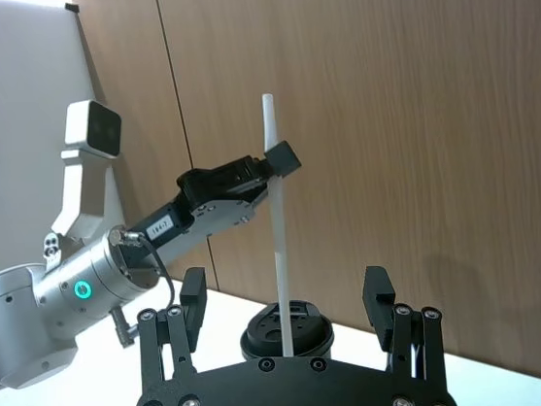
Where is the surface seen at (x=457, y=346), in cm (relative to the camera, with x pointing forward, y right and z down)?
(43.2, 20.9, 16.0)

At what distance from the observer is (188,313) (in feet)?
0.498

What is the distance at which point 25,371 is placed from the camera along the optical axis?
26.7 centimetres

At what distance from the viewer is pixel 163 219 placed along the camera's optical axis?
0.859 ft

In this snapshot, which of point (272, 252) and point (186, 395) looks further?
point (272, 252)

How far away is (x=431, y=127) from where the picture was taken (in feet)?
1.224

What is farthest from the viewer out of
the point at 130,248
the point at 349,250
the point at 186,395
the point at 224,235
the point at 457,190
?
the point at 224,235

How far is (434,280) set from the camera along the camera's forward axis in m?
0.426

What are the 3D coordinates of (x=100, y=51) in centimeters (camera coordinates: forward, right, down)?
(77.0, -35.1, -31.2)

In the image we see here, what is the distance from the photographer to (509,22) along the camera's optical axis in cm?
30.5

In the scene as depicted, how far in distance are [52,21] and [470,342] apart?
3.015ft

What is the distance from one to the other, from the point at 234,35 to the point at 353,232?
0.304 metres

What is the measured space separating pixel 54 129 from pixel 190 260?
1.325 ft

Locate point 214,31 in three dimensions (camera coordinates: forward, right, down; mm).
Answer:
(533, -80, -242)

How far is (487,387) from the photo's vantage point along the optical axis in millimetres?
376

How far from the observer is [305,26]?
1.415ft

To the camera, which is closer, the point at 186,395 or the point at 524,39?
the point at 186,395

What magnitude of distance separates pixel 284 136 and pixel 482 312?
0.303 metres

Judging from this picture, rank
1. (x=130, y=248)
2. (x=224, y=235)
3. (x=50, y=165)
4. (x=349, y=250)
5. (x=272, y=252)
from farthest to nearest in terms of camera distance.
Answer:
(x=50, y=165) > (x=224, y=235) > (x=272, y=252) > (x=349, y=250) > (x=130, y=248)

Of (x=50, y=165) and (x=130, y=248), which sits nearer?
(x=130, y=248)

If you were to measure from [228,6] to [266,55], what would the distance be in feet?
0.298

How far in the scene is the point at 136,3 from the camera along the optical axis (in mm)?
634
